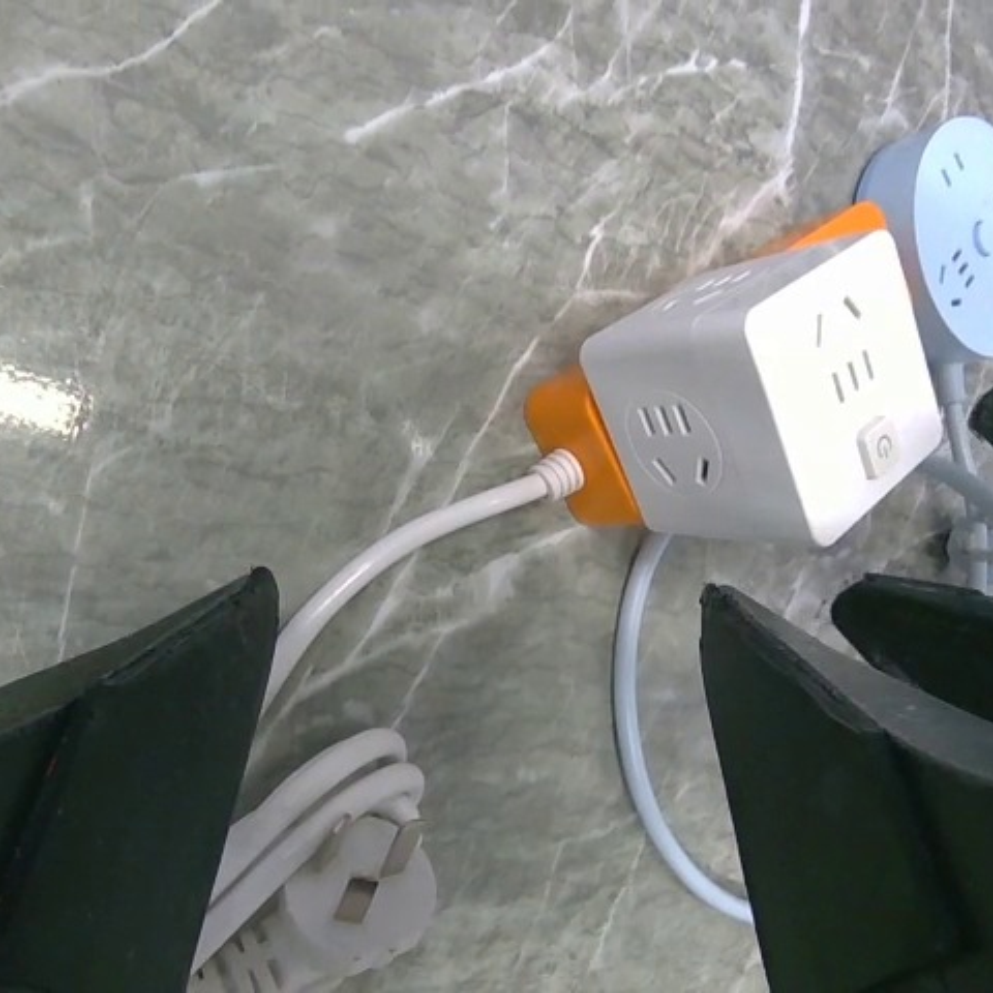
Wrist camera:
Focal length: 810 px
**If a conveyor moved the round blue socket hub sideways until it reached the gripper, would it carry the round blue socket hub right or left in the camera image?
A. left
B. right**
A.

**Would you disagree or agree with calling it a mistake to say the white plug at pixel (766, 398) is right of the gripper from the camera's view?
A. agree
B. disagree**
B.

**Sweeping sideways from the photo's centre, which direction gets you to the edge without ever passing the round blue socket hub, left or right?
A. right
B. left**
B.

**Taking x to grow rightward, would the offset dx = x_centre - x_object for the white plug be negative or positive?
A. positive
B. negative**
B.

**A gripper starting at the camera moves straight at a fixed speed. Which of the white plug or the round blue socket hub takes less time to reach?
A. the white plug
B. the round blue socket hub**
A.

